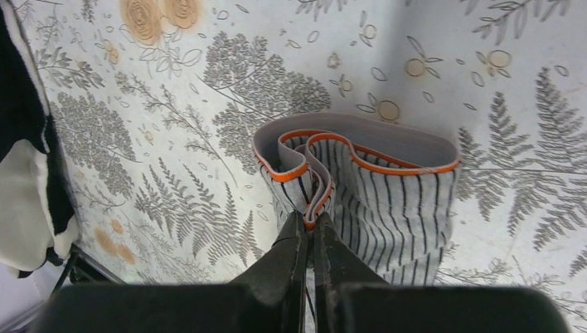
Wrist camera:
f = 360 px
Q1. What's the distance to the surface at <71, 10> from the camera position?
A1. 28.4 cm

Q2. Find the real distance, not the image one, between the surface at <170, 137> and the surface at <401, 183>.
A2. 19.0 cm

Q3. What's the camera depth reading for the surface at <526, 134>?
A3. 14.3 cm

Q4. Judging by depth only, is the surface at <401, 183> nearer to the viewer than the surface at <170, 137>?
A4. Yes

